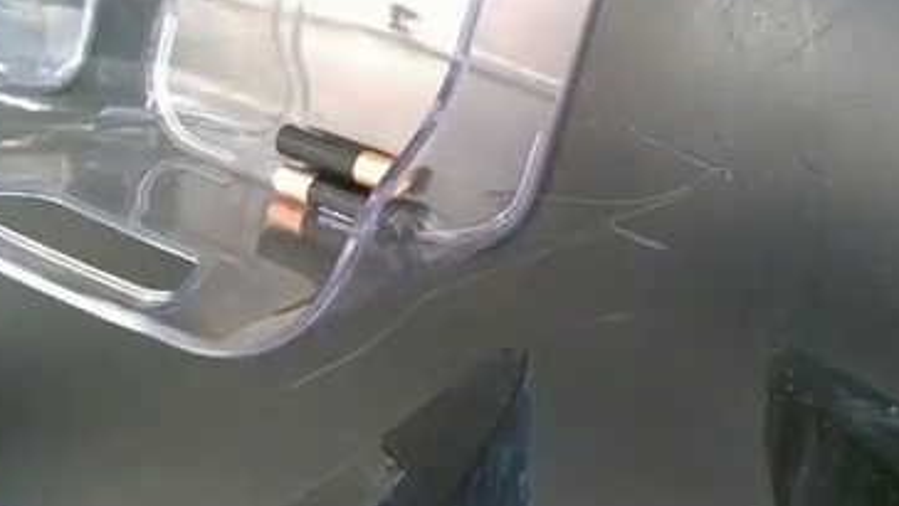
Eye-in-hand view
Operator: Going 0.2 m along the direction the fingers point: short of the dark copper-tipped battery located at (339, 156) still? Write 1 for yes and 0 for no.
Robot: 0
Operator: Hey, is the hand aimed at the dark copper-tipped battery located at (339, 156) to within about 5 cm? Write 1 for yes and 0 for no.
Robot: 0
